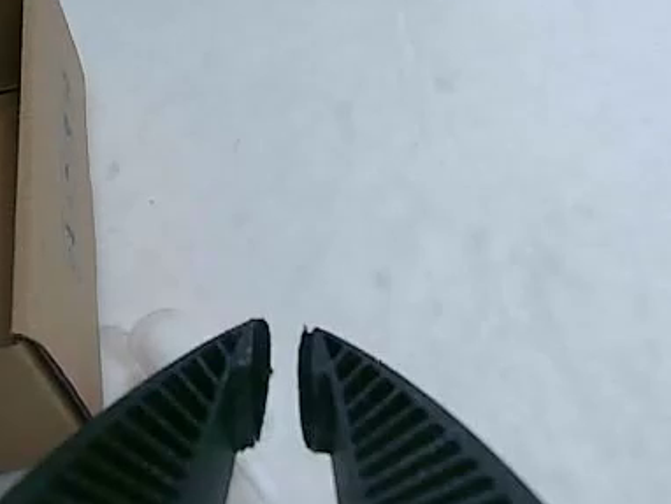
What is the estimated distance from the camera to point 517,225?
256 mm

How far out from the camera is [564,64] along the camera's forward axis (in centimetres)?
30.9

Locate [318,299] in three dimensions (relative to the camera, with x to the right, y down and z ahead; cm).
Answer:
(-0.5, 1.4, 24.1)

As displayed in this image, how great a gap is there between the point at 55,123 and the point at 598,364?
7.04 inches

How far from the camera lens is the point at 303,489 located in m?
0.206

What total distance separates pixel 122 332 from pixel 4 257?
60 millimetres

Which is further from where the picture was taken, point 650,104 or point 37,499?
point 650,104

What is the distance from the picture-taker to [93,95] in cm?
31.6

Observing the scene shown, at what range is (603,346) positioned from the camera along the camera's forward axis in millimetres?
224

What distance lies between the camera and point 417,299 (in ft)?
0.782

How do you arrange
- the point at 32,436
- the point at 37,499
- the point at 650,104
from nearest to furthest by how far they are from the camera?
the point at 37,499
the point at 32,436
the point at 650,104

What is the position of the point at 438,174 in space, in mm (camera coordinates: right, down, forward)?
(35, -27, 274)

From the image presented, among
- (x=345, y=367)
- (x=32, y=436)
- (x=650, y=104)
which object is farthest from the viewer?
(x=650, y=104)

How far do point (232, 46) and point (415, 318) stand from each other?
0.523 ft

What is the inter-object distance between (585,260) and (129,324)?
141 millimetres

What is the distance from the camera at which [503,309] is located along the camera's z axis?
0.234 meters

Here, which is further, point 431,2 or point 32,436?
point 431,2

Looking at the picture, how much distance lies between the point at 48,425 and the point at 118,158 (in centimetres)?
11.7

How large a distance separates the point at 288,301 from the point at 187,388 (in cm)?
12.8

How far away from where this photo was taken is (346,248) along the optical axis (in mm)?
253

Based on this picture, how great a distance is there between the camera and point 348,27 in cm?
33.4

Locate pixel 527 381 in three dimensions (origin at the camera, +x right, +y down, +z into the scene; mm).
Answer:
(52, 35, 217)

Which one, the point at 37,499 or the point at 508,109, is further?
the point at 508,109
